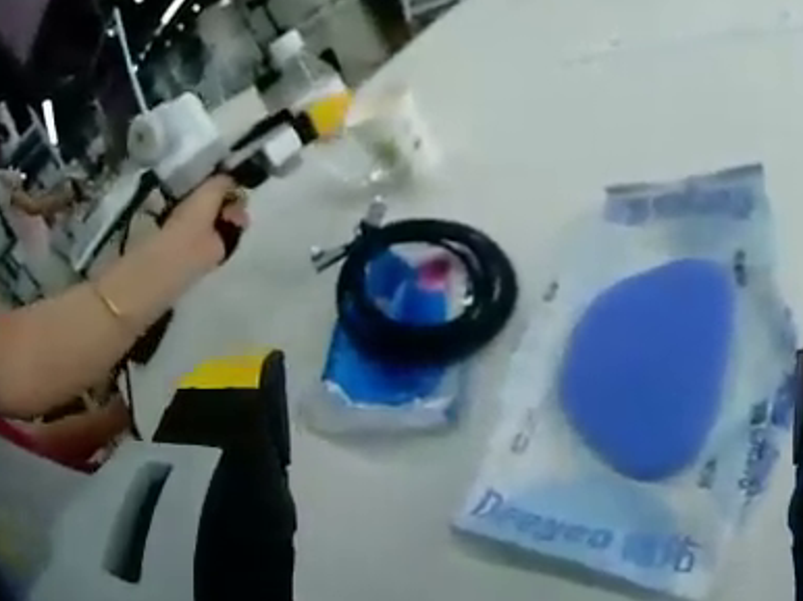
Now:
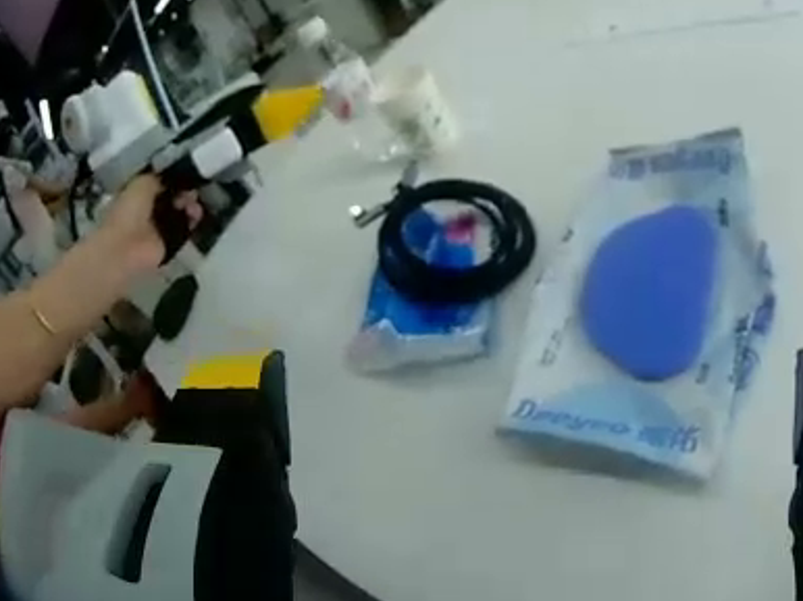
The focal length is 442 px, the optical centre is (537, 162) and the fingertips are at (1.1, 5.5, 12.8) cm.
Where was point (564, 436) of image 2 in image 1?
[531, 548]
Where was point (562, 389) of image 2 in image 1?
[534, 484]
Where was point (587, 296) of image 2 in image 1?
[571, 369]
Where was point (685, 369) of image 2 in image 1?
[686, 466]
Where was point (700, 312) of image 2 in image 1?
[707, 396]
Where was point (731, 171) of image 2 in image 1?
[751, 217]
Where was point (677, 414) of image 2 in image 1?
[672, 521]
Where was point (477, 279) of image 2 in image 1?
[445, 340]
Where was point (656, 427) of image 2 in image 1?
[645, 534]
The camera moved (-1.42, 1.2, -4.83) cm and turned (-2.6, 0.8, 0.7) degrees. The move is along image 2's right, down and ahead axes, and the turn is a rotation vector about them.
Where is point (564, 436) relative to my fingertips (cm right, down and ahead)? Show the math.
Same point in image 1: (531, 548)
Lens distortion: too large to triangulate
Depth: about 16.8 cm
Right of the camera: about 1.2 cm
Down from the camera: about 12.1 cm
Offset = (right, down, depth) - fingertips = (1.2, 12.1, 16.8) - (1.1, 5.5, 12.8) = (0.1, 6.6, 4.0) cm
Would the fingertips close on that exact spot? no
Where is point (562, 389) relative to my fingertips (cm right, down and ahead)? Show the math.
Same point in image 1: (534, 484)
Lens distortion: too large to triangulate
Depth: about 20.4 cm
Right of the camera: about 1.3 cm
Down from the camera: about 11.6 cm
Offset = (right, down, depth) - fingertips = (1.3, 11.6, 20.4) - (1.1, 5.5, 12.8) = (0.2, 6.1, 7.6) cm
Would the fingertips close on that exact spot? no
